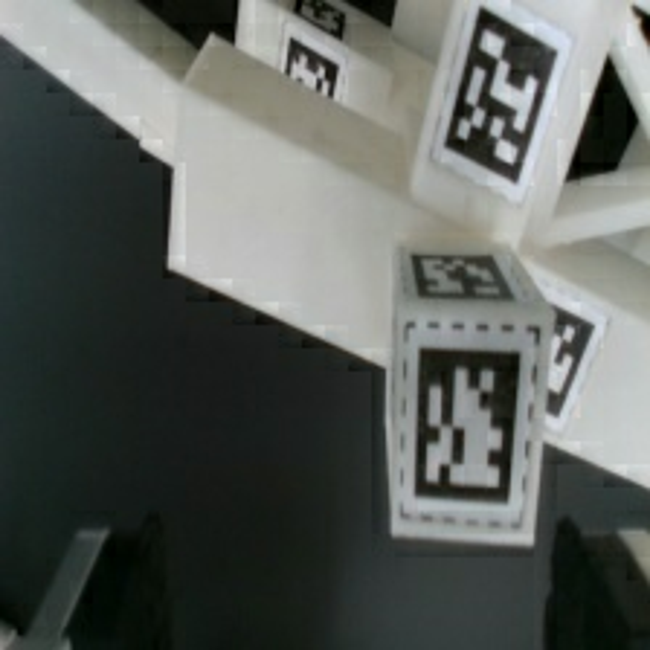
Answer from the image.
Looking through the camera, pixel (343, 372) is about 25.3cm away.
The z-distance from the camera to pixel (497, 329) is 9.4cm.
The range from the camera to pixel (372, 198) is 12.2cm.
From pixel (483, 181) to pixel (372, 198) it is 2.9cm.
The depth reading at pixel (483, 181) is 12.2cm.
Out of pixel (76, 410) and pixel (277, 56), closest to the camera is pixel (277, 56).
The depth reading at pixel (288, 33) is 18.2cm.
